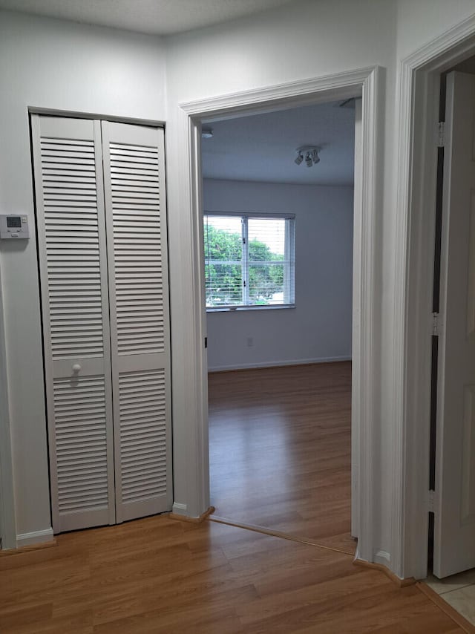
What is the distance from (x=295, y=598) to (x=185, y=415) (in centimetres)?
99

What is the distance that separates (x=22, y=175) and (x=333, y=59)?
4.95 ft

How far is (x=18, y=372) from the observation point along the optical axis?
7.14 feet

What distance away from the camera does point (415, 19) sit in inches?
68.4

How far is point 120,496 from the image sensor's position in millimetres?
2398

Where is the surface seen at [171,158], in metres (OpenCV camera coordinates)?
(-0.34, -0.82, 2.34)

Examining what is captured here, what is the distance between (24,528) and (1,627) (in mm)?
553

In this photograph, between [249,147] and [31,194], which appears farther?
[249,147]

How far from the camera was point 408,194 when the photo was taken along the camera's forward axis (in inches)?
71.1

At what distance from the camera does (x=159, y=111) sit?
231 centimetres

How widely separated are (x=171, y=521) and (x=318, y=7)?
2.60m

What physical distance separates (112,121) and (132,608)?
2.20 metres

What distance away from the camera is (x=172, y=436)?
2.49m

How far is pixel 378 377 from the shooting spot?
1993 mm

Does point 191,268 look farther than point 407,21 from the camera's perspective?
Yes

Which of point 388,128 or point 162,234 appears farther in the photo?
point 162,234

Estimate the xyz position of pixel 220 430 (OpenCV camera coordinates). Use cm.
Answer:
(-15, 98, 389)

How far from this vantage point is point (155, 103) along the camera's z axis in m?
2.30

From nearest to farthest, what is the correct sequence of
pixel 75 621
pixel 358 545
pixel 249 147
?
pixel 75 621 → pixel 358 545 → pixel 249 147

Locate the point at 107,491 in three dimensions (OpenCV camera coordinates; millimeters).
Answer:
(-681, 916, 2377)

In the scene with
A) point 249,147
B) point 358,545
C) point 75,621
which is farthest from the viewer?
point 249,147

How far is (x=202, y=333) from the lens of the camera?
239cm

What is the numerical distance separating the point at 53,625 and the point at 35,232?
65.6 inches
